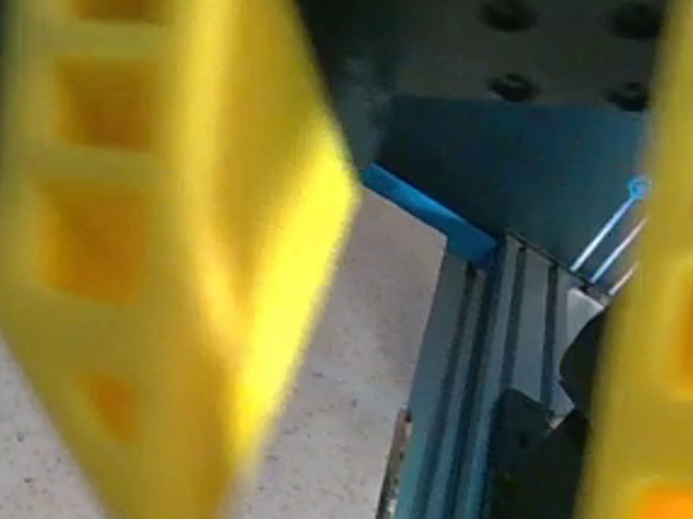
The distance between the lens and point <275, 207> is 10.0 cm.
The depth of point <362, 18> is 12.7 cm.
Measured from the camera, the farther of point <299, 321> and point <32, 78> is point <299, 321>.
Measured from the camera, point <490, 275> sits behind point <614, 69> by 58.9 cm.
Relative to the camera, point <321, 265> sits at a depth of 11.9 cm.
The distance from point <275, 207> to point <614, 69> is 5.5 cm.
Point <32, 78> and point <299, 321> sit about 4.3 cm from each other.
